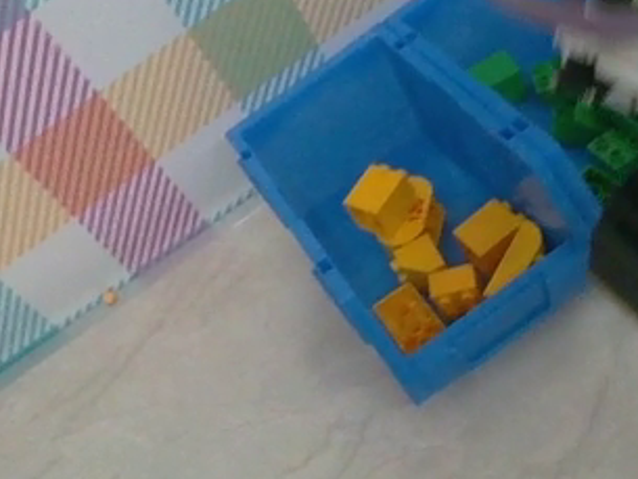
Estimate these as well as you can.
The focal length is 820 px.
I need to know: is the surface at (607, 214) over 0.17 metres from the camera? yes
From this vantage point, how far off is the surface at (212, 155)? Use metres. approx. 0.735 metres
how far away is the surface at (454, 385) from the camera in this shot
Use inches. approx. 22.2 inches
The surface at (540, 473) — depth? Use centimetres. approx. 50.9 centimetres
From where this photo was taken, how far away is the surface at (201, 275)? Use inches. approx. 28.4 inches
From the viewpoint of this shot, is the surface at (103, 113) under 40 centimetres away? no
